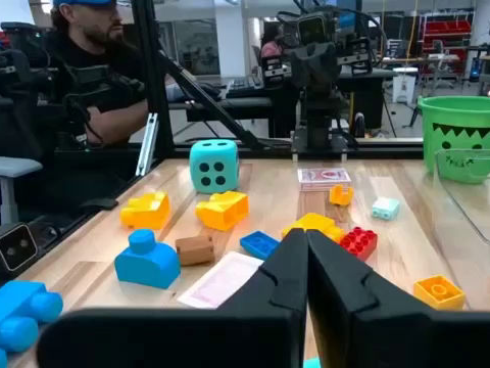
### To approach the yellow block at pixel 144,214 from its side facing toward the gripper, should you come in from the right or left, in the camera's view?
right

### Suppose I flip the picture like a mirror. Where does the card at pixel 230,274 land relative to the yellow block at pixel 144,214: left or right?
left

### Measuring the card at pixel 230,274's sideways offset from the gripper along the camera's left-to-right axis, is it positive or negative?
negative

